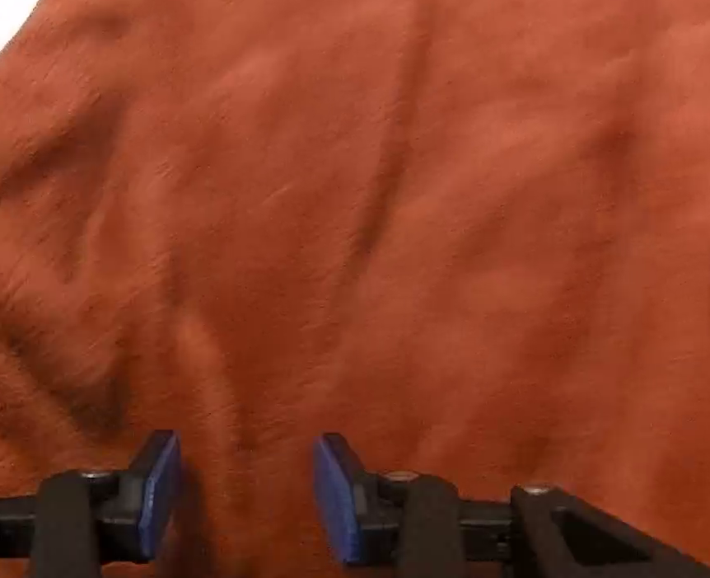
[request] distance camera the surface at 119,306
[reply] About 17.3 cm.
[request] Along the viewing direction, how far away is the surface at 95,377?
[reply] The camera is 16.3 cm from the surface at 95,377.
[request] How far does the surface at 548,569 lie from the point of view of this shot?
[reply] Roughly 6.6 cm from the viewpoint.
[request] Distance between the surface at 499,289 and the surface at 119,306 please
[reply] Approximately 10.9 cm.
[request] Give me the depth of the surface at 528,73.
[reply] I'd estimate 20.5 cm.
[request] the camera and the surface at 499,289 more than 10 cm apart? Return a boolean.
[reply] true
